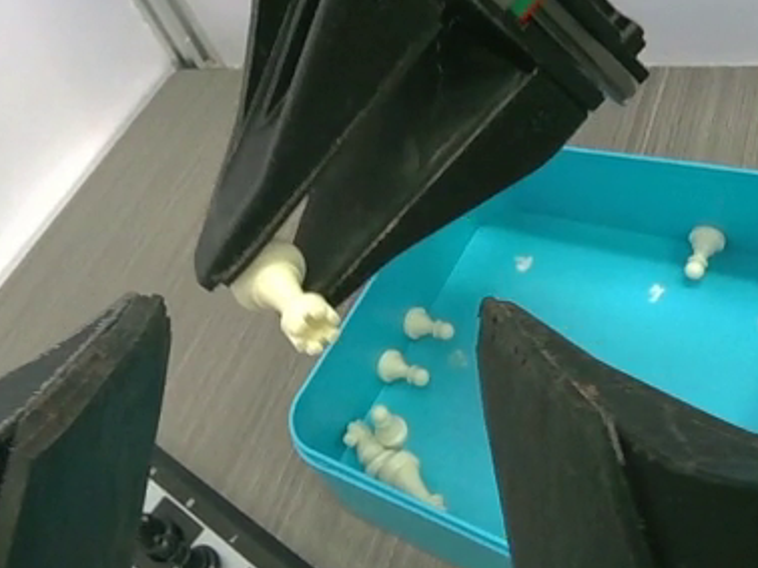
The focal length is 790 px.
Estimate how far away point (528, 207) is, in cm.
42.3
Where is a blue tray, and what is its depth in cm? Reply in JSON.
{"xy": [582, 245], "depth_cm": 39.9}
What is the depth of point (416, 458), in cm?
34.3
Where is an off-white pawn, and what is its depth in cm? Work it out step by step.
Pixel: (706, 237)
Edges: (684, 272), (715, 230)
Apparent span = sqrt((715 - 684)^2 + (272 - 230)^2) = 52 px
Physical span ≈ 2.4 cm
Distance = focal length * physical span / apparent span = 790 * 2.4 / 52 = 36.5 cm
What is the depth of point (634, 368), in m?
0.345
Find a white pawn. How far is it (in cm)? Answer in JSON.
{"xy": [394, 368], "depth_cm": 37.7}
